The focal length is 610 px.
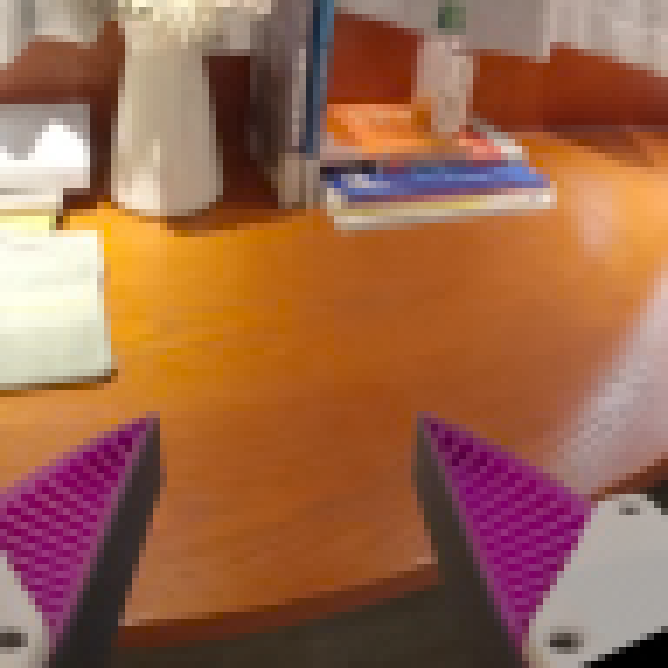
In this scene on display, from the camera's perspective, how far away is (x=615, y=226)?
0.71 metres

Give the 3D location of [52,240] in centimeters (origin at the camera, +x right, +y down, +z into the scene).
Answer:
(-27.4, -8.3, 54.7)

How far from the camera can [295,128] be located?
615mm

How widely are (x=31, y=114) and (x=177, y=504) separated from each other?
0.52 m

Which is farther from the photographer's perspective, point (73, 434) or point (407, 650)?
point (407, 650)

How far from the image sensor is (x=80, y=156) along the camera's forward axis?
1.937 ft

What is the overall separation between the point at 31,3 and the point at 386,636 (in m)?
1.14

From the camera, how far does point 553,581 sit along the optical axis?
3.60 inches

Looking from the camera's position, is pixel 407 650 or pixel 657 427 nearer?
pixel 657 427

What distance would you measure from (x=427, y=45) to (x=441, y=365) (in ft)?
1.32

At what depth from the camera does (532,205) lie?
2.391ft

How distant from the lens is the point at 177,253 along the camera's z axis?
585 millimetres

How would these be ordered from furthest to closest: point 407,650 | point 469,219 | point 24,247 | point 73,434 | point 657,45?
point 407,650 > point 657,45 > point 469,219 > point 24,247 > point 73,434

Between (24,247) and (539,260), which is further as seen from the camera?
(539,260)

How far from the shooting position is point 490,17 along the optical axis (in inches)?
26.81

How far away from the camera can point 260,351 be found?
1.628 ft

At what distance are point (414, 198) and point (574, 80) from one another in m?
0.47

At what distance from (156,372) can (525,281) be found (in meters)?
0.37

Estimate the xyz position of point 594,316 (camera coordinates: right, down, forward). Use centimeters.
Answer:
(26.0, -0.6, 57.1)

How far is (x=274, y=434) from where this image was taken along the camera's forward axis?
1.423 feet

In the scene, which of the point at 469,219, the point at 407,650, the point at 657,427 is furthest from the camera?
the point at 407,650

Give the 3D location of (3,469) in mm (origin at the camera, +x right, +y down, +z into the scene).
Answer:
(-219, 105, 368)

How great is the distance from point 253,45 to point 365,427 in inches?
18.30
